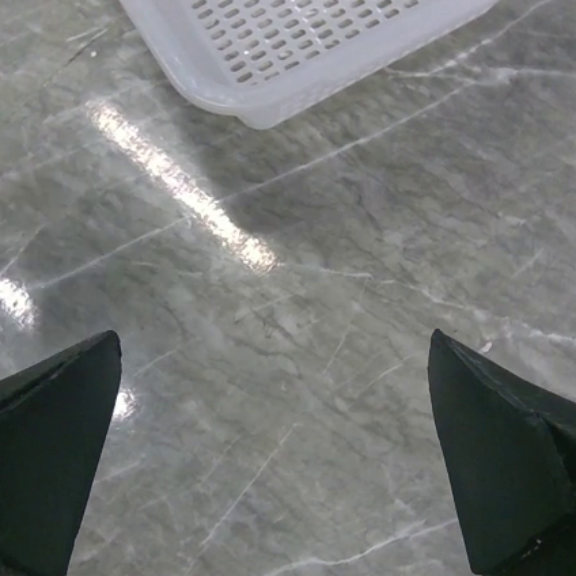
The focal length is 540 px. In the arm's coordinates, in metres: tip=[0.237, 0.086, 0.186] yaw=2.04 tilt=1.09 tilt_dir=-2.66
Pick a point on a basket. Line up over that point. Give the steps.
Basket: at (257, 37)
Spot straight below the gripper: (291, 375)
Offset right in the picture ≈ -0.024 m
Offset up in the picture ≈ 0.232 m
Picture right, in the arm's axes = (cos(yaw), sin(yaw)) = (cos(2.04), sin(2.04)) = (-0.452, 0.892)
Picture up, in the arm's axes = (-sin(yaw), cos(yaw)) = (-0.892, -0.452)
Move = offset right × picture right + offset up × picture up = -0.024 × (-0.452, 0.892) + 0.232 × (-0.892, -0.452) = (-0.196, -0.126) m
Goal = tip + move = (0.237, 0.086) + (-0.196, -0.126) = (0.041, -0.040) m
Length of the move = √((-0.196)² + (-0.126)²) = 0.233 m
Lined up to begin with (within 0.02 m)? 0.233 ≥ 0.02, so no
